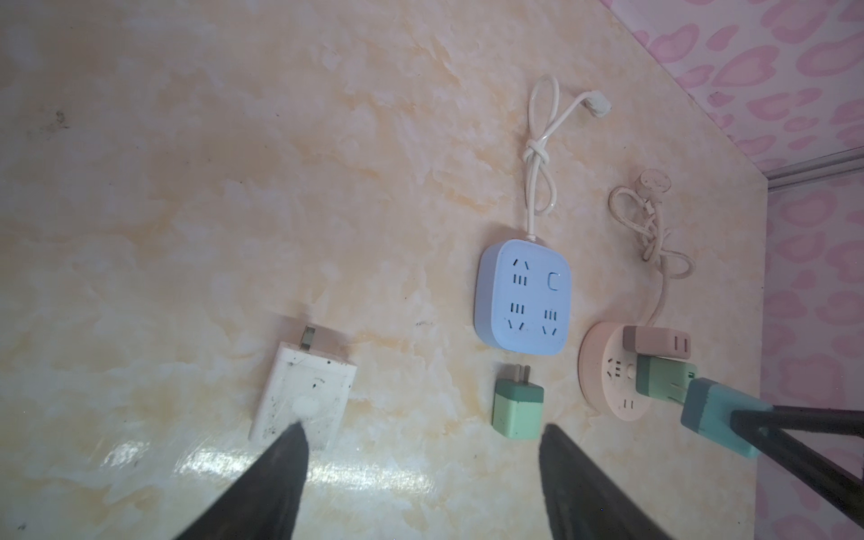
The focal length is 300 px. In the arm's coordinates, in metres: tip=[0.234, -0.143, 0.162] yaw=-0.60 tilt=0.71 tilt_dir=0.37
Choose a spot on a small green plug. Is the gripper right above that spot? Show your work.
Small green plug: pixel (517, 409)
Spot straight below the gripper: (336, 368)
Error right in the image ≈ 0.163 m
Error up in the image ≈ -0.050 m
Image right, in the arm's axes = (cos(yaw), sin(yaw)) = (cos(-0.60), sin(-0.60)) = (0.825, -0.565)
Image up, in the arm's axes = (-sin(yaw), cos(yaw)) = (0.565, 0.825)
Move = error right × image right + error up × image up = 0.163 × (0.825, -0.565) + (-0.050) × (0.565, 0.825) = (0.106, -0.133) m
New position = tip + move = (0.234, -0.143) + (0.106, -0.133) = (0.340, -0.276) m
Distance to move = √(0.106² + (-0.133)²) = 0.170 m
Lined up (within 0.02 m)? 0.170 ≥ 0.02, so no
